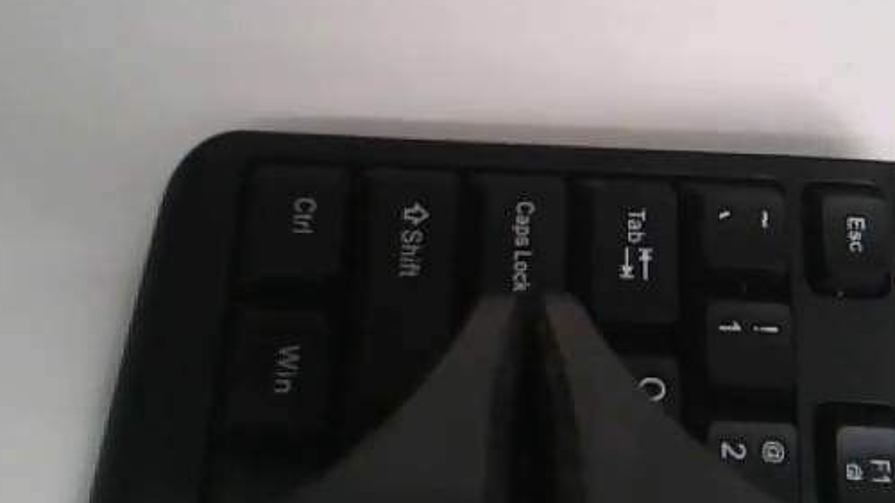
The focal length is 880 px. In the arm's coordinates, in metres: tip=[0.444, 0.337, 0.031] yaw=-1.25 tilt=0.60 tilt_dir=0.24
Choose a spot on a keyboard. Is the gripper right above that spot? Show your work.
Keyboard: pixel (774, 294)
Where the gripper would land: (506, 394)
Offset right in the picture ≈ 0.045 m
Offset up in the picture ≈ 0.017 m
Picture right, in the arm's axes = (cos(yaw), sin(yaw)) = (cos(-1.25), sin(-1.25)) = (0.315, -0.949)
Picture up, in the arm's axes = (-sin(yaw), cos(yaw)) = (0.949, 0.315)
Move = offset right × picture right + offset up × picture up = 0.045 × (0.315, -0.949) + 0.017 × (0.949, 0.315) = (0.030, -0.037) m
Goal = tip + move = (0.444, 0.337) + (0.030, -0.037) = (0.474, 0.300) m
Length of the move = √(0.030² + (-0.037)²) = 0.048 m
Lined up (within 0.02 m)? 0.048 ≥ 0.02, so no
